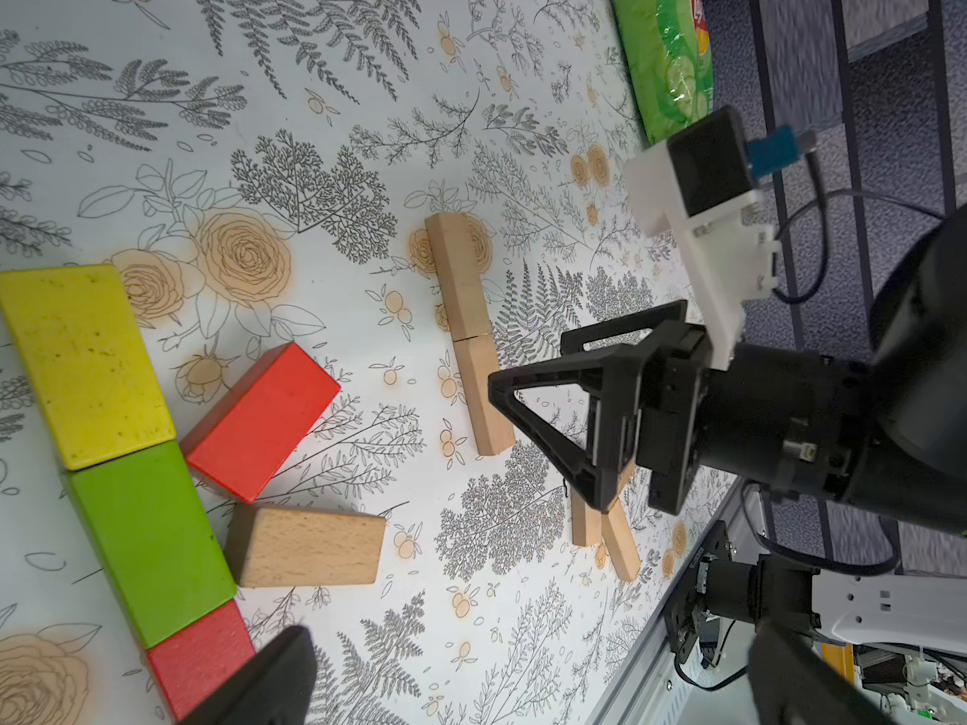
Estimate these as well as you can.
Q1. How far is the green painted brick from me, looking through this camera? Report lengths in centimeters.
A1. approx. 15.1 centimetres

Q2. How far is the yellow block at (68, 314) from me, looking through this camera? Report lengths in centimeters.
A2. approx. 14.2 centimetres

Q3. How far is the tan arm block at (445, 225) from me, looking through this camera? Report lengths in centimeters.
A3. approx. 28.1 centimetres

Q4. Need the green painted brick's length. Report lengths in centimeters.
A4. approx. 6.0 centimetres

Q5. How much is the distance from the tan arm block at (445, 225) to the yellow block at (68, 314)? Report lengths in centimeters.
A5. approx. 18.5 centimetres

